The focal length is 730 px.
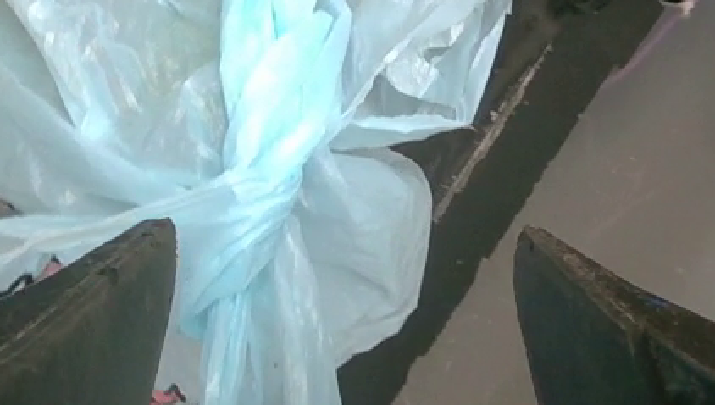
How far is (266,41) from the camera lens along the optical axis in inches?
7.02

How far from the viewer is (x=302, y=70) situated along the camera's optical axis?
0.18 m

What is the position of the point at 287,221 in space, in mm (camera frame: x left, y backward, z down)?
(17, -181, 4)

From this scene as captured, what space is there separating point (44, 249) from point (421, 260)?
118 millimetres

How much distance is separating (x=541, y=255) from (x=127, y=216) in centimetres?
9.9

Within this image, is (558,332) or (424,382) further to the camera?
(424,382)

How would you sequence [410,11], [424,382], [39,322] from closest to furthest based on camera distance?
[39,322] < [410,11] < [424,382]

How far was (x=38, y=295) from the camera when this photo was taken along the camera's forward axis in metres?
0.10

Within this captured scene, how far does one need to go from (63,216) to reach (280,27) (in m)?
0.07

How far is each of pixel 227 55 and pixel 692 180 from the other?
51.6 centimetres

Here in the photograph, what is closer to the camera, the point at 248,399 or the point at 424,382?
the point at 248,399

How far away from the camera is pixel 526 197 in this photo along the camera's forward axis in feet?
1.73

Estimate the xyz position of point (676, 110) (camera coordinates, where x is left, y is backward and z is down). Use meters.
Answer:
(-0.254, -0.578, -0.073)

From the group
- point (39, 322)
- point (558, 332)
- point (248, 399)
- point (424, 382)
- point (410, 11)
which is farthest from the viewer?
point (424, 382)

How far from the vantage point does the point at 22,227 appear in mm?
178

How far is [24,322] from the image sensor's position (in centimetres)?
9.3

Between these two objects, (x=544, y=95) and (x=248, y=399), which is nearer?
(x=248, y=399)

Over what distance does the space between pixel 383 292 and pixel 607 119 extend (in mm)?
376

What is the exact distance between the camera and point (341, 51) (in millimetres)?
188

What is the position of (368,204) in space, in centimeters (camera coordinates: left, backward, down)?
(-0.3, -21.7, 0.0)

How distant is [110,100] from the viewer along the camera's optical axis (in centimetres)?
18.9

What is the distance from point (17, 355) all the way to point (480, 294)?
1.496 ft

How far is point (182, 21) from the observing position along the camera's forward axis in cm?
19.5
